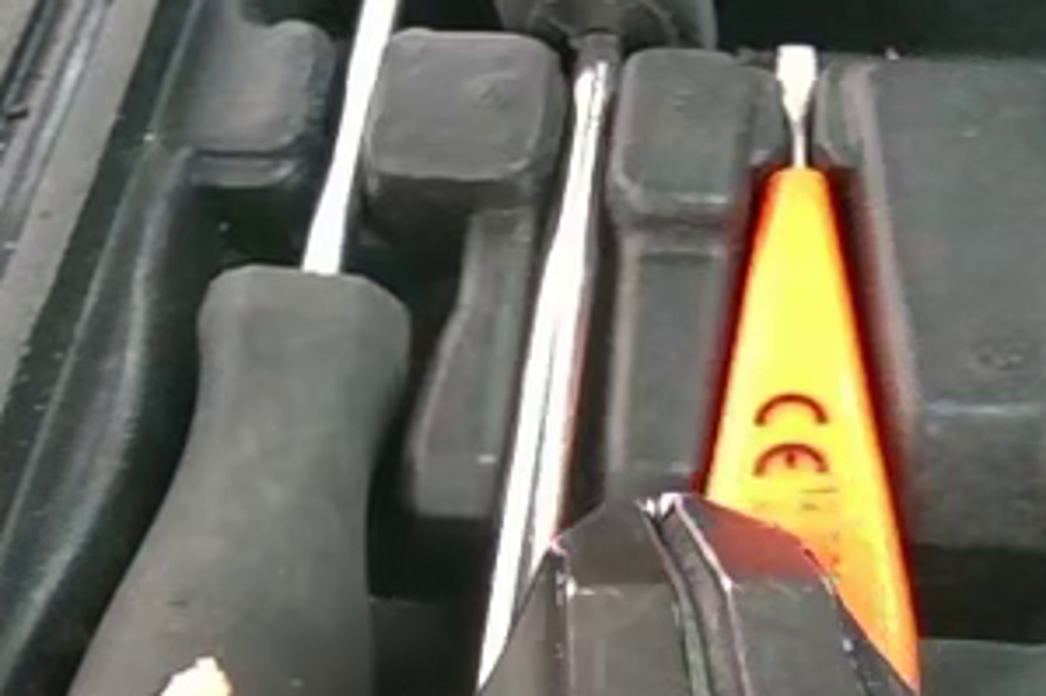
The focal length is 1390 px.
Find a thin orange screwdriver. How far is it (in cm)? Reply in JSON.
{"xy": [785, 386], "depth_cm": 11.2}
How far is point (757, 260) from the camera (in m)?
0.120
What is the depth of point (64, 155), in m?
0.119
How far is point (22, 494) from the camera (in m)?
0.104
